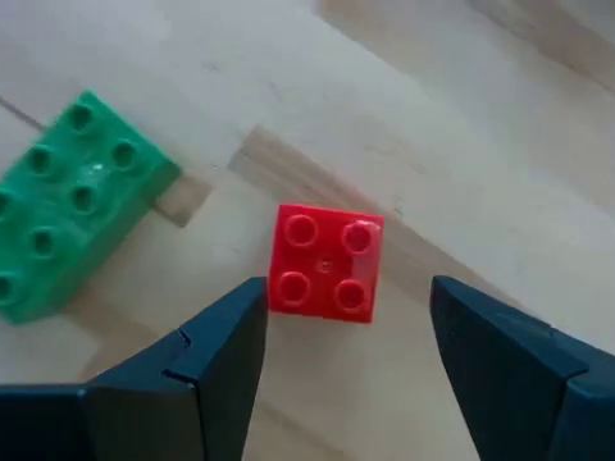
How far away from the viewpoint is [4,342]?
0.445ft

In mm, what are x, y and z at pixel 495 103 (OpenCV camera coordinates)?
(67, -45, 145)

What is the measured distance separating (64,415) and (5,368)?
12.9 centimetres

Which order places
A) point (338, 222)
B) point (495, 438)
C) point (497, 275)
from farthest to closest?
point (497, 275)
point (338, 222)
point (495, 438)

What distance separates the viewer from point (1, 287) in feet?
0.38

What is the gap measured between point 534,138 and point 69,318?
0.17 metres

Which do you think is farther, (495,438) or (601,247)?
(601,247)

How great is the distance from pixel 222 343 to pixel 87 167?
7.7 cm

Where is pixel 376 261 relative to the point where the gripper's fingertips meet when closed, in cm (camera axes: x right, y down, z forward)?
(0.6, -0.9, 1.1)

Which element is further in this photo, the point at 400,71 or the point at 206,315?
the point at 400,71

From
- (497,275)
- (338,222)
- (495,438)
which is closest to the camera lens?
(495,438)

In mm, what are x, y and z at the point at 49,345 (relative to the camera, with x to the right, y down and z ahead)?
(-83, 37, 136)

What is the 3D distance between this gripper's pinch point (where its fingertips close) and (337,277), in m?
0.01

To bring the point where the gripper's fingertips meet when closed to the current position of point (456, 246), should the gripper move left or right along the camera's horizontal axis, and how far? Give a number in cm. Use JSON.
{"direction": "right", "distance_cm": 3.7}

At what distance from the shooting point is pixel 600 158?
14.5 centimetres

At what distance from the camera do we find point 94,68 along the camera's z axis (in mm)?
142

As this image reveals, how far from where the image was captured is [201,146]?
141mm

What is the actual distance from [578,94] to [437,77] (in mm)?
52

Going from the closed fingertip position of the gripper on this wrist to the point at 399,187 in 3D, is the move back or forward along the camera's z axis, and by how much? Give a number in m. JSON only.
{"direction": "forward", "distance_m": 0.033}

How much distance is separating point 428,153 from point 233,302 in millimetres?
90

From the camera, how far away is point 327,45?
145 mm

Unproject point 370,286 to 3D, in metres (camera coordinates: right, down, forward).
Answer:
(0.018, 0.016, 0.119)

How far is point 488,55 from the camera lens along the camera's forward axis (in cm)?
14.6

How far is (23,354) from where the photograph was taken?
13.6 cm

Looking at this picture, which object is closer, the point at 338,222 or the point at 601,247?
the point at 338,222

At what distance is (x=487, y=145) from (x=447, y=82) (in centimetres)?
2.6

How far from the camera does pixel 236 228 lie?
0.14 meters
